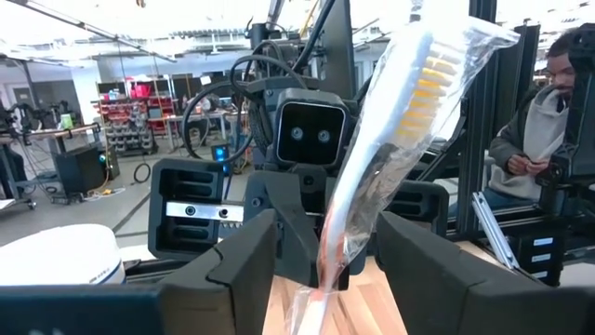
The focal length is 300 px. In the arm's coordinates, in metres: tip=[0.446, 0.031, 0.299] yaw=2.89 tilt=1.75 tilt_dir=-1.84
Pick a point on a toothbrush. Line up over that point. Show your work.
Toothbrush: at (403, 124)
Spot straight below the gripper: (327, 222)
Offset right in the picture ≈ 0.026 m
Offset up in the picture ≈ -0.009 m, after correcting for the viewing angle (in raw pixels, the point is above the landing spot)
Picture right, in the arm's axes = (cos(yaw), sin(yaw)) = (cos(2.89), sin(2.89)) = (-0.969, 0.249)
Picture up, in the arm's axes = (-sin(yaw), cos(yaw)) = (-0.249, -0.969)
Move = offset right · picture right + offset up · picture up = 0.026 · (-0.969, 0.249) + (-0.009) · (-0.249, -0.969) = (-0.023, 0.015) m
New position = tip + move = (0.446, 0.031) + (-0.023, 0.015) = (0.423, 0.046) m
Length of the move = √((-0.023)² + 0.015²) = 0.027 m
Lined up before the move (within 0.02 m)? 0.027 ≥ 0.02, so no
